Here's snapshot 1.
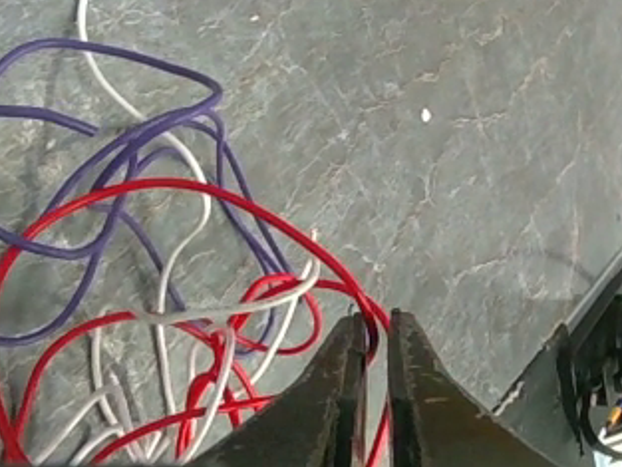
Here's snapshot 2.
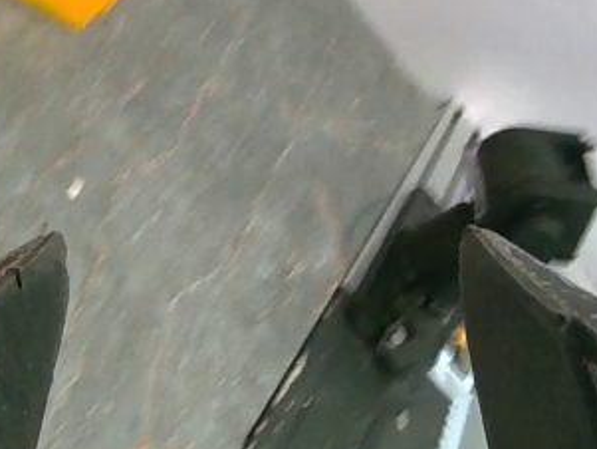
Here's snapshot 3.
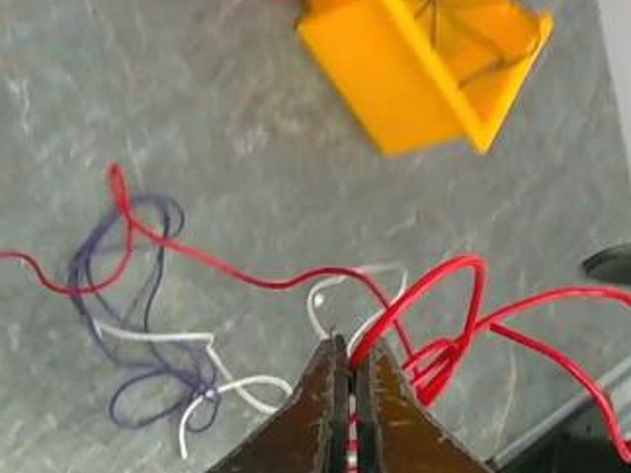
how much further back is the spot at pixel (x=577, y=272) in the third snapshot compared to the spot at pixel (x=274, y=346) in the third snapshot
By about 242 millimetres.
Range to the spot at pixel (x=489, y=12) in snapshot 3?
Somewhere near 537 millimetres.
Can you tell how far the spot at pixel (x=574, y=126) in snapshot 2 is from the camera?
About 815 millimetres from the camera.
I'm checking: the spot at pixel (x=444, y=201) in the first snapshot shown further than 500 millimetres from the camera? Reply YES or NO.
NO
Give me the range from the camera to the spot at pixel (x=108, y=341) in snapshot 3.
Maybe 351 millimetres.
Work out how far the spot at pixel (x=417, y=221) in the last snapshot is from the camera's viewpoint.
Estimated at 515 millimetres.
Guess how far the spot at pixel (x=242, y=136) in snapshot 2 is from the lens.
Its depth is about 517 millimetres.
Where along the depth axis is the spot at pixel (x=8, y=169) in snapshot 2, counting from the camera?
Maybe 363 millimetres.
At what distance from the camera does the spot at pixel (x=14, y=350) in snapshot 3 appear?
I'd estimate 322 millimetres.
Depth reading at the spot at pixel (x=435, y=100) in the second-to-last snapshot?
The depth is 796 millimetres.
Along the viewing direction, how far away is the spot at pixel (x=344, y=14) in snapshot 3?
Its depth is about 424 millimetres.
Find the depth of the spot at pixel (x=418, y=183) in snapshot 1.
It's roughly 328 millimetres from the lens.
